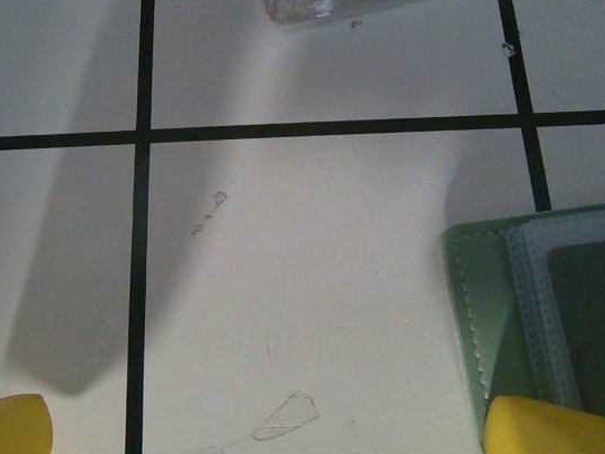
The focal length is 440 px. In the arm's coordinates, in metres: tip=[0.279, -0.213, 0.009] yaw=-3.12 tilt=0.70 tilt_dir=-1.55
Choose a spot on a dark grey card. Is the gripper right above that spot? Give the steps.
Dark grey card: pixel (583, 269)
Going straight down, the gripper lands at: (266, 415)
Error right in the picture ~ 0.070 m
Error up in the picture ~ 0.032 m
Picture right, in the arm's axes = (cos(yaw), sin(yaw)) = (cos(-3.12), sin(-3.12)) = (-1.000, -0.022)
Picture up, in the arm's axes = (-sin(yaw), cos(yaw)) = (0.022, -1.000)
Move = error right * picture right + error up * picture up = 0.070 * (-1.000, -0.022) + 0.032 * (0.022, -1.000) = (-0.069, -0.034) m
Target = tip + move = (0.279, -0.213) + (-0.069, -0.034) = (0.210, -0.247) m
Distance to move = sqrt((-0.069)**2 + (-0.034)**2) = 0.077 m
Lined up (within 0.02 m)? 0.077 >= 0.02, so no
